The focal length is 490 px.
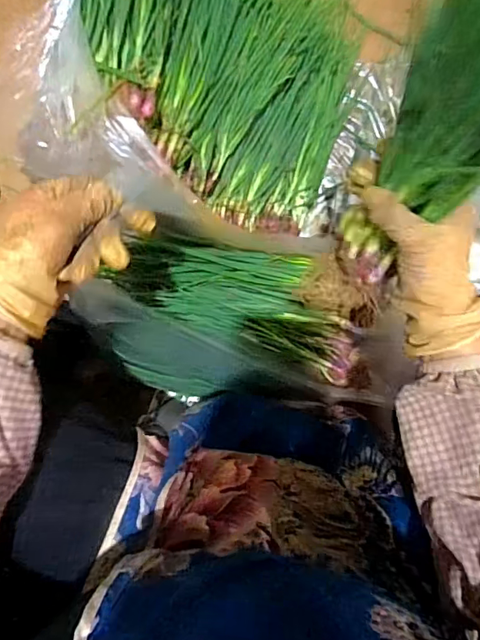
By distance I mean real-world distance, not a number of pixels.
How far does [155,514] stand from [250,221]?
40.2 centimetres

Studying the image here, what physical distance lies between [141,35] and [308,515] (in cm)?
52.2

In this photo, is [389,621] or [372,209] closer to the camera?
[389,621]

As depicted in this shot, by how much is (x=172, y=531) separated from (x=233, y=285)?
311mm

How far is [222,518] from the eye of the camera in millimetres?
423

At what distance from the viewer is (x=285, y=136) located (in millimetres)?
672

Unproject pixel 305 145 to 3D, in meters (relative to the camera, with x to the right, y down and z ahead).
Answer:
(0.092, -0.249, 0.695)

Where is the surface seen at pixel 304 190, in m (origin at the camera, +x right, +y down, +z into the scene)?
(0.093, -0.190, 0.714)

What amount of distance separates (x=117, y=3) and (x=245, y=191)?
258 mm

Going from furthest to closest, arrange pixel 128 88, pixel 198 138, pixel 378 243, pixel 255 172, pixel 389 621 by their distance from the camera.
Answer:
pixel 255 172
pixel 198 138
pixel 128 88
pixel 378 243
pixel 389 621

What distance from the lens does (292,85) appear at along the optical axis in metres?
0.651

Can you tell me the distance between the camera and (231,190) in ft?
2.140

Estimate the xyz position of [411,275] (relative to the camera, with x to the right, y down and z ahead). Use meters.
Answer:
(0.122, -0.033, 0.353)

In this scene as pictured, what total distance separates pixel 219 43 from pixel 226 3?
0.048m

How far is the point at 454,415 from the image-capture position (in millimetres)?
351

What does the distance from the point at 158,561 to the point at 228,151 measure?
0.474 metres

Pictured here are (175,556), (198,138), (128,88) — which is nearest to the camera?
(175,556)

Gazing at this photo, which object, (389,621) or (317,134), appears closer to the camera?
(389,621)

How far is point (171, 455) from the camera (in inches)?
18.55

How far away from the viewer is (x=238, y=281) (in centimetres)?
62.4

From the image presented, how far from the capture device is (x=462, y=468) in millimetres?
342

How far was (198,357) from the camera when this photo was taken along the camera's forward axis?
62.0cm

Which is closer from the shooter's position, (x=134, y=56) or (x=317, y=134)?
(x=134, y=56)
